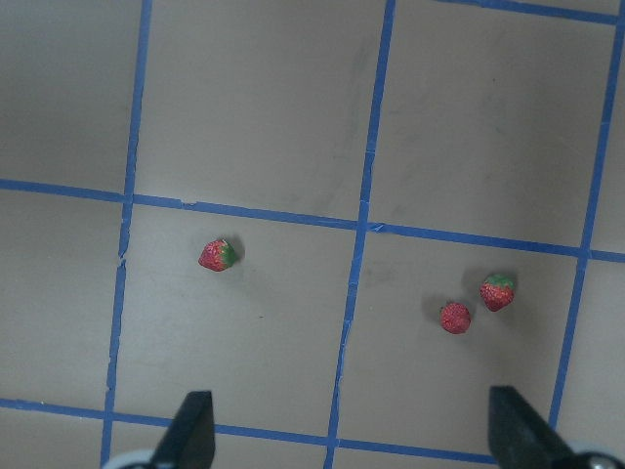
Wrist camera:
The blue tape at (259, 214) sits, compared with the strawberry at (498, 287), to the left in the photo.
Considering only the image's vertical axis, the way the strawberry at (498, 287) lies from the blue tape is down.
